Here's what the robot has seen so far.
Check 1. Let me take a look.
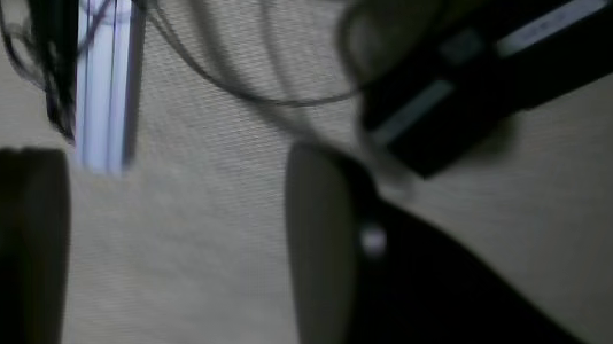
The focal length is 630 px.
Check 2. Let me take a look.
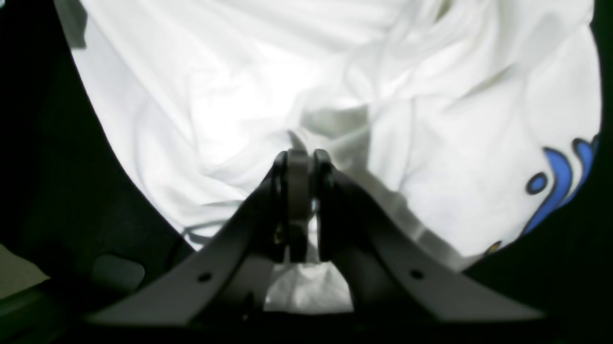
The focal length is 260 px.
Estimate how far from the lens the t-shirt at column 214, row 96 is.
15.4 cm
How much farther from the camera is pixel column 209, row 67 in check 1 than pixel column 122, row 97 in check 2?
10.4 cm
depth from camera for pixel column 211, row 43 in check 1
25.8 cm
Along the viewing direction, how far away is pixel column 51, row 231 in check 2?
17.9 cm
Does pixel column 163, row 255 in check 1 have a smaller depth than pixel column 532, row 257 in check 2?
No
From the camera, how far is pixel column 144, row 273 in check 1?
30.4 cm
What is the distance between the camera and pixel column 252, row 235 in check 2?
7.1 cm
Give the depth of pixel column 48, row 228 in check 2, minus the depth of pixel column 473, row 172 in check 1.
-10.0 cm
